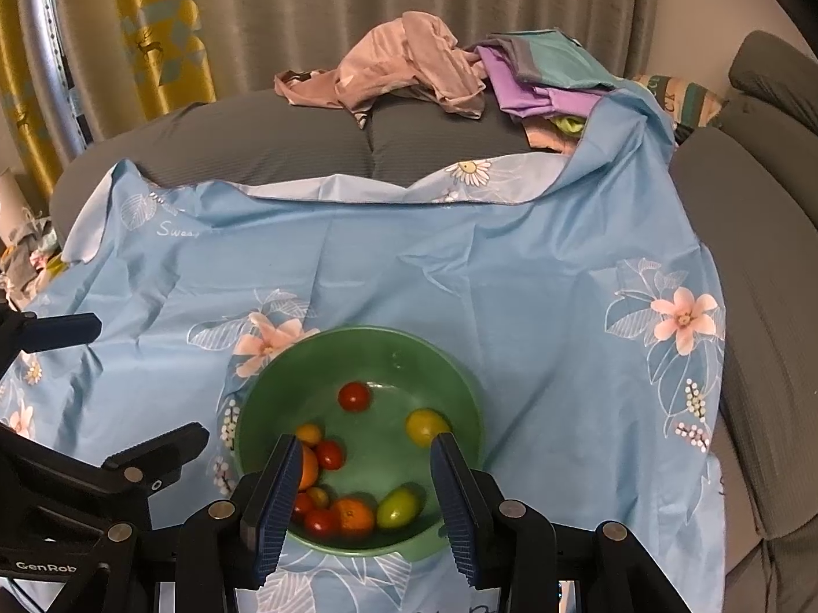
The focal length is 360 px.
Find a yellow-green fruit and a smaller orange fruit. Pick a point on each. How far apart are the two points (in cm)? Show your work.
Yellow-green fruit: at (424, 422), depth ≈ 32.8 cm
Smaller orange fruit: at (311, 430), depth ≈ 33.8 cm
Gap across the image ≈ 10.8 cm
Depth gap = 33.8 - 32.8 = 1.0 cm
Total distance = √(gap across the image² + depth gap²) = √(10.8² + 1.0²) = 10.8 cm
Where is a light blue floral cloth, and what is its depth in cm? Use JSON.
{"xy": [575, 294], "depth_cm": 46.2}
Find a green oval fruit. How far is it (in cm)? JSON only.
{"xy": [398, 509], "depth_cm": 28.2}
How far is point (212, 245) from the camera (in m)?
0.565
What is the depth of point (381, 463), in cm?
33.4
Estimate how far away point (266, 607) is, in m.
0.249
